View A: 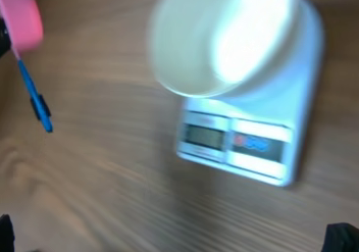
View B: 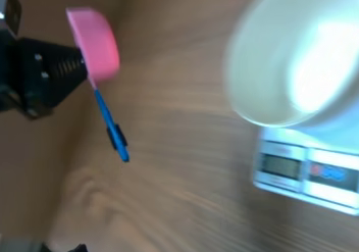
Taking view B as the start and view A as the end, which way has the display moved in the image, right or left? left
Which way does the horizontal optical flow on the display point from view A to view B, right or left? right
